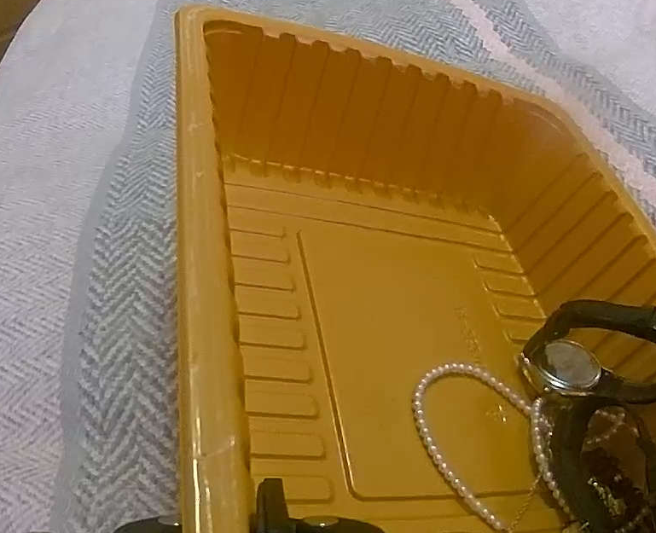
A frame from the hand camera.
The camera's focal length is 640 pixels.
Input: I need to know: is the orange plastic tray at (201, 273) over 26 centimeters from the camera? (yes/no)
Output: no
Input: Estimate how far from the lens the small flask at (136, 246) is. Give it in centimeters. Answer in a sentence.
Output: The camera can't see the small flask from here.
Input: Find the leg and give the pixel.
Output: I don't see a leg.
